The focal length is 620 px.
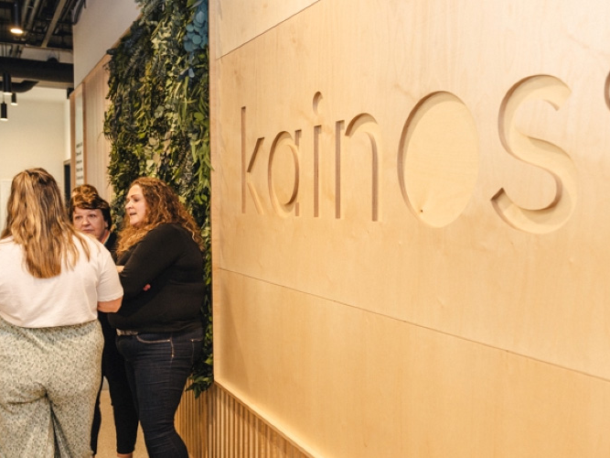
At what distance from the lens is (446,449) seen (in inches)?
61.9

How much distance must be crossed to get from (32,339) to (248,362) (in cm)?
92

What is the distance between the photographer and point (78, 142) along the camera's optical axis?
7.00m

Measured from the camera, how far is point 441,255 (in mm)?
1553

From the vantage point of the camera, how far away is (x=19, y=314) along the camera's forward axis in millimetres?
2153

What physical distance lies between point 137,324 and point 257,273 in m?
0.59

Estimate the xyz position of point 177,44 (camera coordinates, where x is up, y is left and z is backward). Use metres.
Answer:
(0.94, 0.65, -3.17)

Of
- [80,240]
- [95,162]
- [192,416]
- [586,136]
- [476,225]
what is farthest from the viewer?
[95,162]

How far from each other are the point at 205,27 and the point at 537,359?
2.32m

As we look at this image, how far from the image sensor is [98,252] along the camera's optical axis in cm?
236

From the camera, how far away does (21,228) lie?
2.19 m

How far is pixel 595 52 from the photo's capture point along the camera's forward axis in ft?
3.82

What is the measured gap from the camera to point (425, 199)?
1.62m

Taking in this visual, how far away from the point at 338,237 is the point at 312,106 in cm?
47

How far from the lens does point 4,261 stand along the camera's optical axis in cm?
213

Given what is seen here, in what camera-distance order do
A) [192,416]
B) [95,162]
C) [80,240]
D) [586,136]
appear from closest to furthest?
[586,136] → [80,240] → [192,416] → [95,162]

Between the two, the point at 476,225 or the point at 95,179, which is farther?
the point at 95,179

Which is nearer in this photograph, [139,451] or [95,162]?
[139,451]

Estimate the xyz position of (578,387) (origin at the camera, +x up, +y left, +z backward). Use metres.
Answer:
(-0.31, -0.53, -1.22)

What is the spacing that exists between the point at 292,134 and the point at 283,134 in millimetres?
85

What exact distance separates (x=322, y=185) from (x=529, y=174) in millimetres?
854

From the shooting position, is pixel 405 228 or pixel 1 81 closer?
pixel 405 228

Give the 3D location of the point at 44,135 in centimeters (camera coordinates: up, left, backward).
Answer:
(168, 467, -1104)
